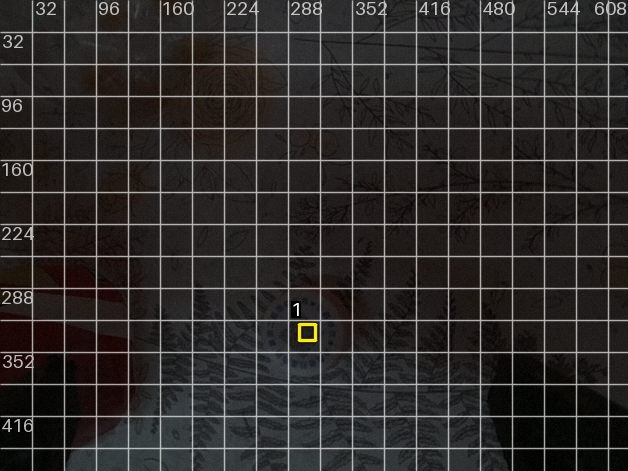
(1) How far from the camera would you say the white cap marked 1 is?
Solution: approximately 161mm
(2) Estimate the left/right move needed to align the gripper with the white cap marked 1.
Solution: right: 8mm
